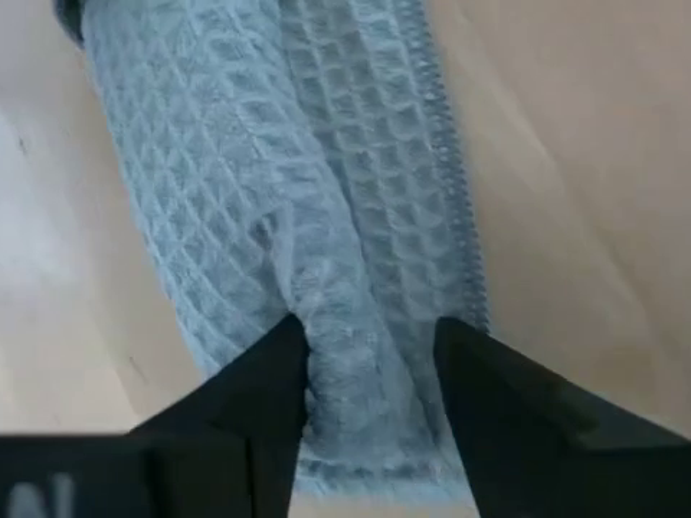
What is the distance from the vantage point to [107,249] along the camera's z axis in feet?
0.444

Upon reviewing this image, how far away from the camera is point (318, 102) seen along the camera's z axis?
0.107 meters

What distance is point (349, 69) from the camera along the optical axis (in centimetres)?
10.5

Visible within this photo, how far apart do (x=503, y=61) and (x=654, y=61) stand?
0.028 metres

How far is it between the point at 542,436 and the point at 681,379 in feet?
0.151

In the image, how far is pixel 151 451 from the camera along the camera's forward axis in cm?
3.5

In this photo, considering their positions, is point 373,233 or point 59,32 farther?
point 59,32

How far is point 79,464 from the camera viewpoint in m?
0.036

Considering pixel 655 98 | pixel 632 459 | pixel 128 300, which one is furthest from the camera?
pixel 128 300

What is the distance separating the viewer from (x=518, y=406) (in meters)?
0.073

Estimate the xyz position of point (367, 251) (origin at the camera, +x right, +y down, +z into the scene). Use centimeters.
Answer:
(0.5, -0.2, 10.6)

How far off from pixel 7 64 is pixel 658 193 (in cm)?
18.0

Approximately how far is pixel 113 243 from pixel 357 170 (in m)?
0.078

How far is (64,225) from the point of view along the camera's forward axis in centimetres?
14.0

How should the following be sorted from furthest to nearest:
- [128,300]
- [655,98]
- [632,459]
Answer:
[128,300] > [655,98] > [632,459]

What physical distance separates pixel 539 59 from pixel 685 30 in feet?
0.083

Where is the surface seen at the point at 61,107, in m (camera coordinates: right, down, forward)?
(-0.085, -0.045, 0.137)

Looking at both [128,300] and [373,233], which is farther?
[128,300]

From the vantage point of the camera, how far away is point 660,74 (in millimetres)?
90

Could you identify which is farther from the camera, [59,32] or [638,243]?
[59,32]

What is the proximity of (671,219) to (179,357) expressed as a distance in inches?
4.80

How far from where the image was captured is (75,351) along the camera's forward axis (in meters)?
0.142

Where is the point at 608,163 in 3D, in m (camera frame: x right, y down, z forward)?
(0.052, -0.019, 0.093)
